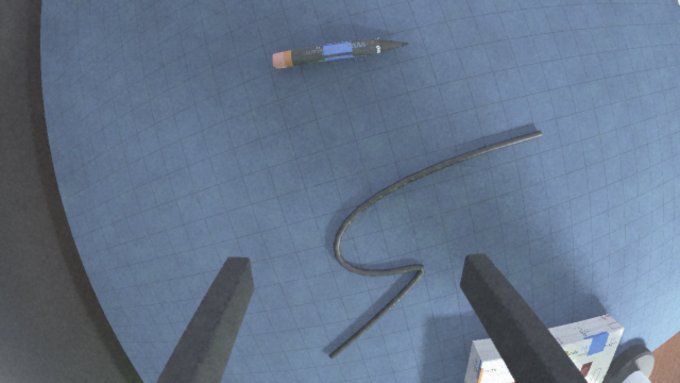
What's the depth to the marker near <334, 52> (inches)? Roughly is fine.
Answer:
7 inches
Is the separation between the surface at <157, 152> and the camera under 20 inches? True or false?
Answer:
True
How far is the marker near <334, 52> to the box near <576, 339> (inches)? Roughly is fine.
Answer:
12 inches
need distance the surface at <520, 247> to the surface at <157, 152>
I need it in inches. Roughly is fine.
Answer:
12 inches
